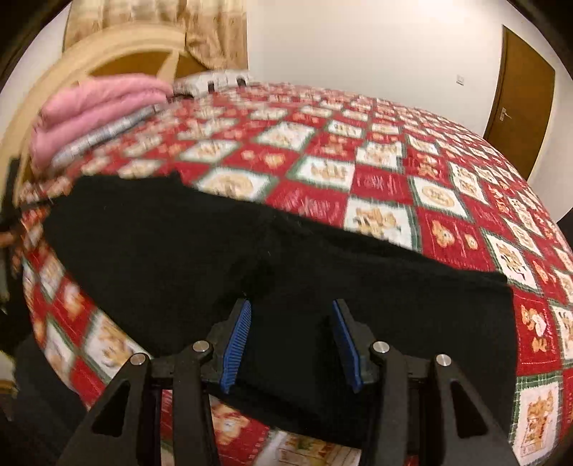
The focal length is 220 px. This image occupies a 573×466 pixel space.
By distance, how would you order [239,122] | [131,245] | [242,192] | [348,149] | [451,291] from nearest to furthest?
[451,291]
[131,245]
[242,192]
[348,149]
[239,122]

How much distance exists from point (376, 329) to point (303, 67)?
2.365 metres

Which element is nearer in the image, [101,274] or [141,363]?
[141,363]

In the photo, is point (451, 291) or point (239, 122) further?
point (239, 122)

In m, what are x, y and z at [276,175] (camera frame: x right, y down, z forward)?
(-0.016, -0.090, 0.270)

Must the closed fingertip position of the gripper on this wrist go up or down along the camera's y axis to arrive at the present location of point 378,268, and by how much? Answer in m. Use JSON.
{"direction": "up", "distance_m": 0.021}

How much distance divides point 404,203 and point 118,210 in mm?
341

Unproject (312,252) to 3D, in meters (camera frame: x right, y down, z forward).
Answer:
(0.017, 0.004, 0.164)

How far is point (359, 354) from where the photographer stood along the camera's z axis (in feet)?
0.238

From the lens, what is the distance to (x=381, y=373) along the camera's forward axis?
61 millimetres

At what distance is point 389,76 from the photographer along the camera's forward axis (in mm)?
1458

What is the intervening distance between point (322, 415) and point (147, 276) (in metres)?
0.161

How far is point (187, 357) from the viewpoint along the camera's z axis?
6.7cm

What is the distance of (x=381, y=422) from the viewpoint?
4.1cm

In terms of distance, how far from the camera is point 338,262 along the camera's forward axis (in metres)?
0.159

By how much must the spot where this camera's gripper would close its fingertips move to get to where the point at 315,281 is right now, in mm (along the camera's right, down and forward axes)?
(17, -13, 18)

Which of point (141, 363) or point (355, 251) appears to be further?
point (355, 251)

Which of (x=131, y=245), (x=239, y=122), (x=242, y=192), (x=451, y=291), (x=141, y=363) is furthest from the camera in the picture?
(x=239, y=122)

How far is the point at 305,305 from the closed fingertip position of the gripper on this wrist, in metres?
0.012

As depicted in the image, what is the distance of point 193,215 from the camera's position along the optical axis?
0.192 meters

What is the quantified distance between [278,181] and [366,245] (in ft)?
0.463

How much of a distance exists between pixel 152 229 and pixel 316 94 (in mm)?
953

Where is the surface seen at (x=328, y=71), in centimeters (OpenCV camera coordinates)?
(38.6, -168.9, 161.0)

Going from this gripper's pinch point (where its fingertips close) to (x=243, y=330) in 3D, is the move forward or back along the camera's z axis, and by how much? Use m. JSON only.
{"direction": "back", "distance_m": 0.026}

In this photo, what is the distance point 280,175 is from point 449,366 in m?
0.265

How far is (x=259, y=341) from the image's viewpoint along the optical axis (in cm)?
12.2

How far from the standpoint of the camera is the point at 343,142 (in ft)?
1.260
